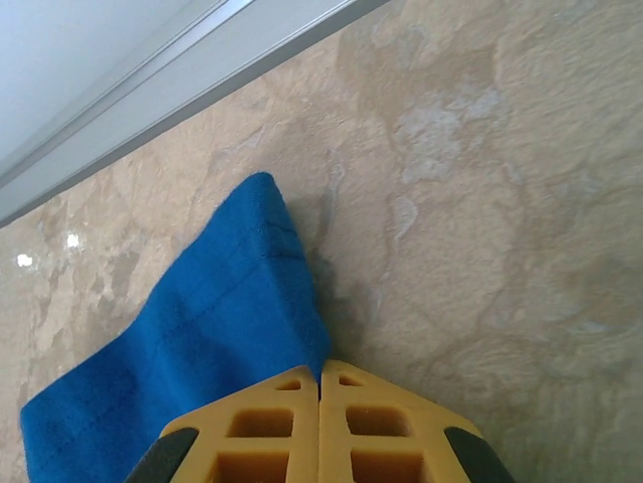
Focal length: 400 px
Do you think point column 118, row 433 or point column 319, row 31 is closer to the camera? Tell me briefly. Point column 319, row 31 sits closer.
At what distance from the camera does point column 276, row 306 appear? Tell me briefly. The camera is 9.5 centimetres from point column 276, row 306.
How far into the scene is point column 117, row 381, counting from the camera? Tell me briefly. Around 13.7 centimetres.
